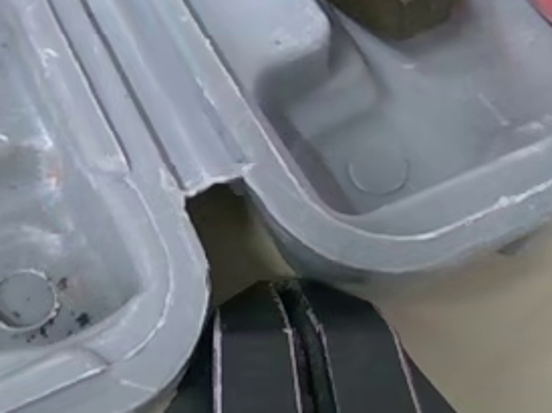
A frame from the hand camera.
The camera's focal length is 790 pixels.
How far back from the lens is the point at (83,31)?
3.6 inches
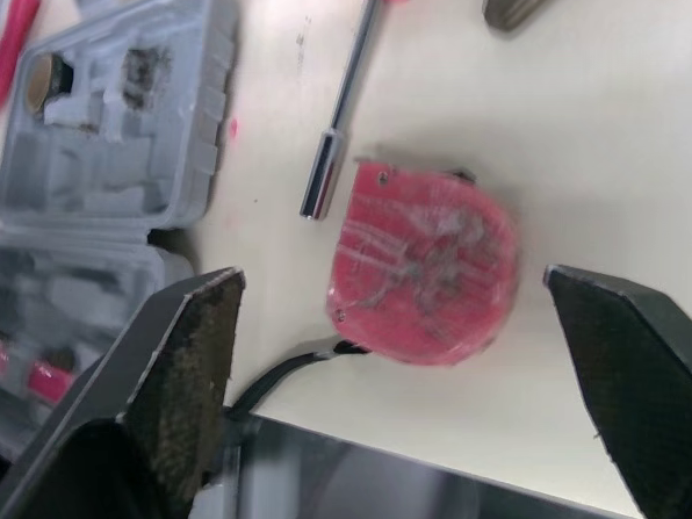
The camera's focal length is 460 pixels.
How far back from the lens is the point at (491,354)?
5.2 inches
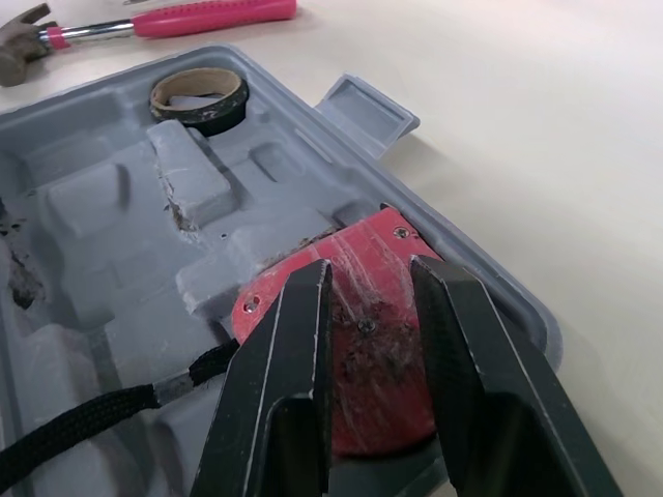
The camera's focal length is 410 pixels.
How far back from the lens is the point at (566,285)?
4.5 inches
